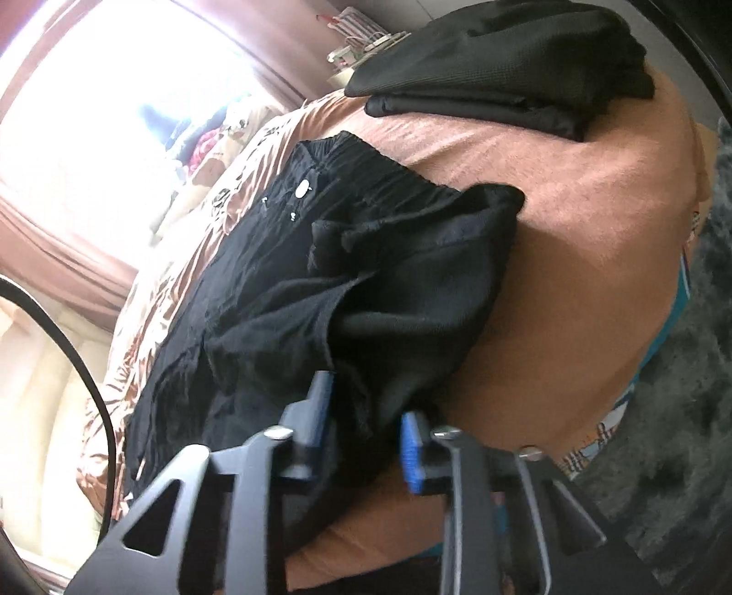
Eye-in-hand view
From the lens, pixel (205,107) is about 1380 mm away.
The z-distance from the camera to pixel (209,107) is 1395 mm.
Seen from the camera, pixel (309,97) lies at a depth of 1247 mm.
The camera's distance to pixel (490,388) comes out to 112 mm.
Pixel (302,83) appears at a camera distance of 1186 mm.
distance from pixel (302,83) to pixel (490,388) is roughly 1699 mm
The depth of pixel (464,417) is 114 mm.
